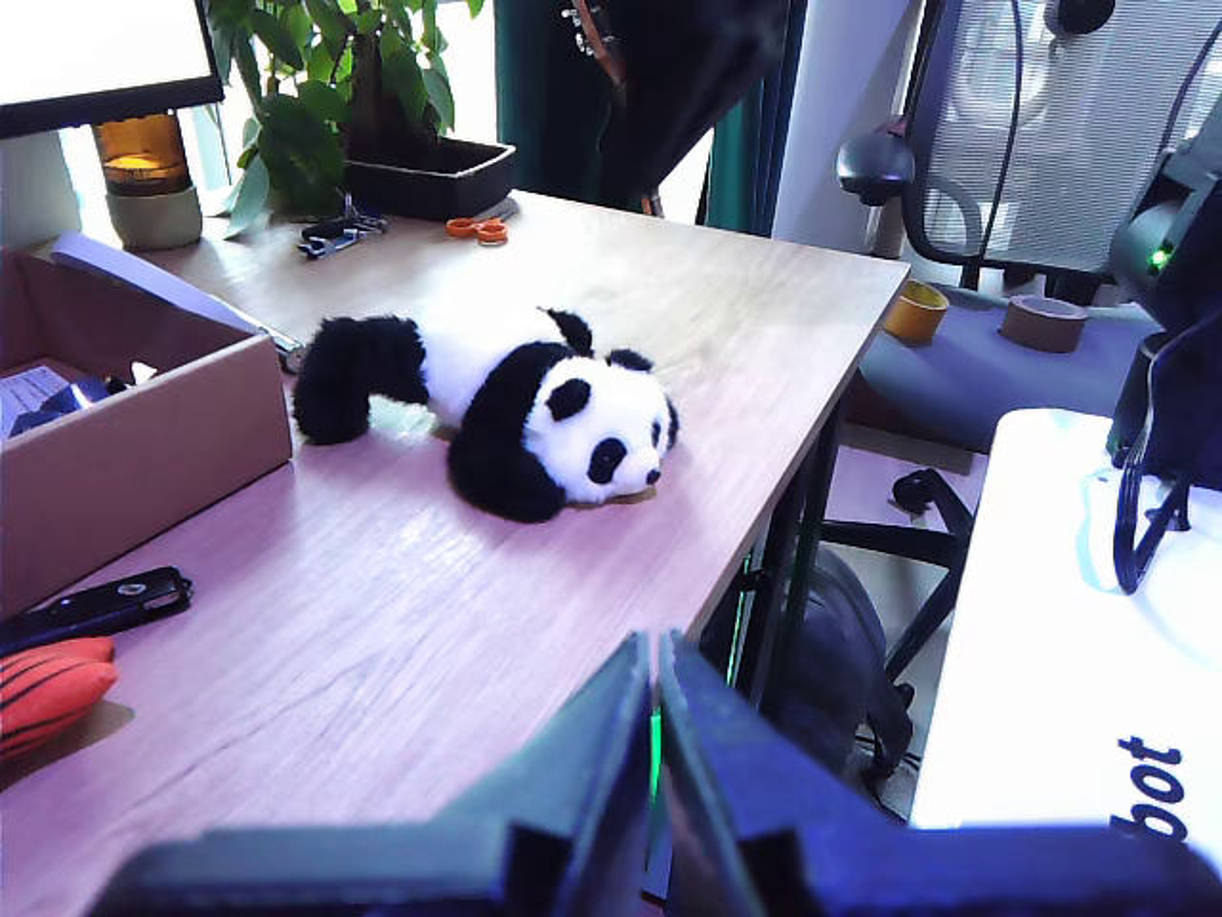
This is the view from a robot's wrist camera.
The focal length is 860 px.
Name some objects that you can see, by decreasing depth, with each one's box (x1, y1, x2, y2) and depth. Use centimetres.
- mesh office chair: [825, 0, 1222, 678], 119.9 cm
- brown tape roll: [884, 281, 949, 344], 115.5 cm
- brown tape roll: [1001, 296, 1088, 353], 114.7 cm
- potted green plant: [206, 0, 514, 235], 74.9 cm
- orange scissors: [445, 218, 508, 245], 73.3 cm
- computer monitor: [0, 0, 223, 139], 53.7 cm
- panda plush toy: [292, 306, 680, 522], 39.5 cm
- brown cardboard box: [0, 252, 292, 619], 33.4 cm
- red striped plush toy: [0, 638, 116, 760], 26.5 cm

